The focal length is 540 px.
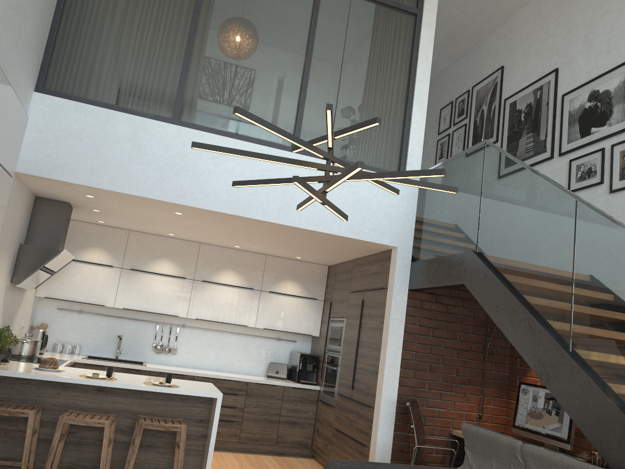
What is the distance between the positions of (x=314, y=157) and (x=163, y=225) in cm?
193

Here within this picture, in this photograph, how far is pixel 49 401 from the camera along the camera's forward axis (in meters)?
4.42

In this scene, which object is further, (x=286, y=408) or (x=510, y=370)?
(x=286, y=408)

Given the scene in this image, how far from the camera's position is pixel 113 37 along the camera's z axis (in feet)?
15.8

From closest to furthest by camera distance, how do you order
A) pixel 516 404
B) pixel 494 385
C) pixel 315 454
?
pixel 516 404 → pixel 494 385 → pixel 315 454

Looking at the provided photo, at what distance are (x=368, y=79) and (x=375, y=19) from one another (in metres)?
0.68

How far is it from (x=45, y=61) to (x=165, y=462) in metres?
3.56

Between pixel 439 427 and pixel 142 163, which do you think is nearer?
pixel 142 163

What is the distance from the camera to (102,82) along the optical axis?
4.74 m

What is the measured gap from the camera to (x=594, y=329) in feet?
10.1

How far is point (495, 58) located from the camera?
22.3 feet

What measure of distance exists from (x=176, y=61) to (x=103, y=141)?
101 centimetres

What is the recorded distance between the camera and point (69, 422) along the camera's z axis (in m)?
4.02

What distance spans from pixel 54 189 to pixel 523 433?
473 cm

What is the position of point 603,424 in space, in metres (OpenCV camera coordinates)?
(1.53, 1.00, 2.85)

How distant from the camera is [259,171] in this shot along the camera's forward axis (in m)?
5.00

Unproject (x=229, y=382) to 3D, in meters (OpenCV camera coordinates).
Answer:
(-0.98, 1.75, 6.42)

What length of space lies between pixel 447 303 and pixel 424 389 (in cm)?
87

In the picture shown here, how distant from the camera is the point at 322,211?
5.13 meters

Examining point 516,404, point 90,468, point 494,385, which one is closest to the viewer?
point 90,468

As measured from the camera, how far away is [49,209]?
5.31 m

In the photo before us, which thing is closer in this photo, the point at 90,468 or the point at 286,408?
the point at 90,468

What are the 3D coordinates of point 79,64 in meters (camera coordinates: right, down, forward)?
(-2.02, -1.48, 4.71)
